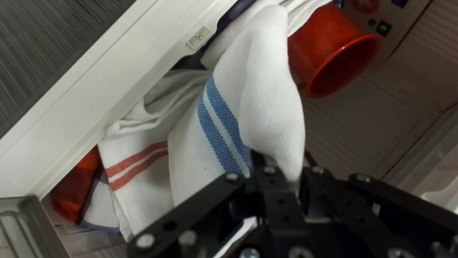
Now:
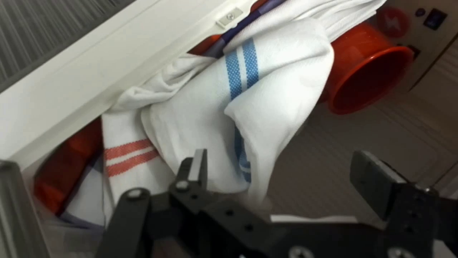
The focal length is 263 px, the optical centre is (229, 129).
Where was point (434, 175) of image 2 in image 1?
[413, 136]
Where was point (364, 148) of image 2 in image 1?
[348, 117]
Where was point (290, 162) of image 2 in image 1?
hidden
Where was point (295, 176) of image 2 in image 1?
hidden
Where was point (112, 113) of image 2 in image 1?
[106, 140]
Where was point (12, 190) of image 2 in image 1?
[37, 221]
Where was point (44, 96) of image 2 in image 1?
[44, 135]
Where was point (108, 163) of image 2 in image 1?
[110, 180]
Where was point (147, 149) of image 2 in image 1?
[143, 160]
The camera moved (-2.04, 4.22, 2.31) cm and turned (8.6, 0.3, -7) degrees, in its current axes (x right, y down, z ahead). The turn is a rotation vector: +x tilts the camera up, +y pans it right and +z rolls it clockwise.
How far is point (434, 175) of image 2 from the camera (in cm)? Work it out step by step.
Same point in image 1: (413, 136)
Lens distortion: small
Corrected for the turn = (413, 136) rotated by (-8.6, -0.3, 7) degrees = (410, 199)
Shift in x = 410 - 434 = -24 px
Pixels from centre = 410 - 229 = 181 px
Depth = (focal length × move right - pixels from centre × move ahead) / shift = (263 × (-2.04) - 181 × 2.31) / (-24) = (-536.52 - 418.11) / (-24) = -954.63 / (-24) = 39.8 cm
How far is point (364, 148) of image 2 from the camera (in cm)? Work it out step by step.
Same point in image 1: (348, 117)
Lens distortion: small
Corrected for the turn = (348, 117) rotated by (-8.6, -0.3, 7) degrees = (346, 171)
Shift in y = 171 - 148 = 23 px
Pixels from centre = 171 - 129 = 42 px
Depth = (focal length × move down - pixels from centre × move ahead) / shift = (263 × 4.22 - 42 × 2.31) / 23 = (1109.86 - 97.02) / 23 = 1012.84 / 23 = 44.0 cm
